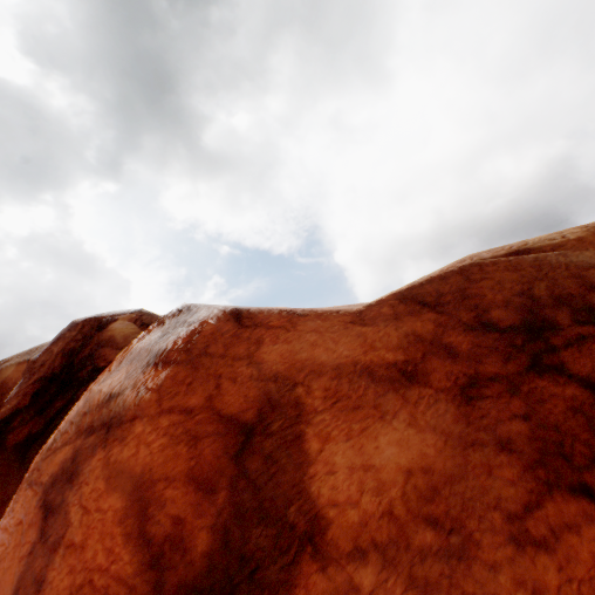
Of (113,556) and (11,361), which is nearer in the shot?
(113,556)

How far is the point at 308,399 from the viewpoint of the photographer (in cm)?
301

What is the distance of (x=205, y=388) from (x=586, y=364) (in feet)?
10.5

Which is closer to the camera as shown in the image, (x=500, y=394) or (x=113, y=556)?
(x=113, y=556)

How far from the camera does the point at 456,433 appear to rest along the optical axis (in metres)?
3.07

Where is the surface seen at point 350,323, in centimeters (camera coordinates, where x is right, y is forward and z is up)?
(58, 407, -31)

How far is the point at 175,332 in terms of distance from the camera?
414 cm

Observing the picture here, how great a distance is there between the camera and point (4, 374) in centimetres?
996

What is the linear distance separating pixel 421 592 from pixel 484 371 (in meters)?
2.09

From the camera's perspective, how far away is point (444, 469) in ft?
9.00

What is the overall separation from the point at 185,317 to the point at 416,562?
11.0 ft

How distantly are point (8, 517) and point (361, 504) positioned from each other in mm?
2939

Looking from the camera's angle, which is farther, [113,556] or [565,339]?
[565,339]

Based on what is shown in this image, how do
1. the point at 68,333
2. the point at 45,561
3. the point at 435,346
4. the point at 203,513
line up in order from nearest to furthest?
the point at 203,513
the point at 45,561
the point at 435,346
the point at 68,333

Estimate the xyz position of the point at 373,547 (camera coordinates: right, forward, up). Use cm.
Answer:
(43, 211, -145)

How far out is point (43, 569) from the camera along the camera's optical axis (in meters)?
2.43

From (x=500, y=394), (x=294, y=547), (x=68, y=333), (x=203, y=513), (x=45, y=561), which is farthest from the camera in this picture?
(x=68, y=333)

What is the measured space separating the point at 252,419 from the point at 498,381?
223cm

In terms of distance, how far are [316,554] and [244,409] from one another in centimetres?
117

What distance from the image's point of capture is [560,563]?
1.98 metres

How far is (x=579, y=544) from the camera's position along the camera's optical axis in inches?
80.8

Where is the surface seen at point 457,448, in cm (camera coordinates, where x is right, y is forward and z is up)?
(128, 296, -122)

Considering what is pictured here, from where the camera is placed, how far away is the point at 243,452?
2.50m
